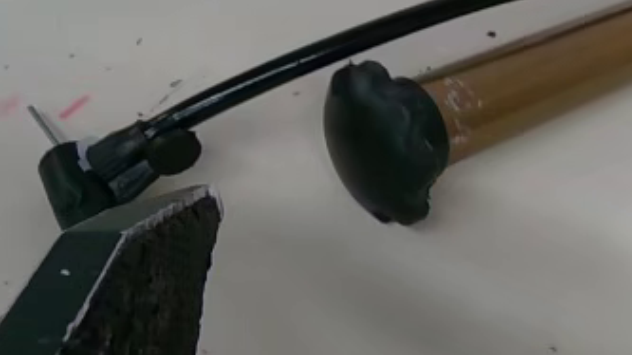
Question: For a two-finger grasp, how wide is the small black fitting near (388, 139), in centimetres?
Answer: 3.2 cm

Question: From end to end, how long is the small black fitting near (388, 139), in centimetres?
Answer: 4.6 cm

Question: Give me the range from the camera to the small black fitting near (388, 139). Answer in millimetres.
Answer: 196 mm

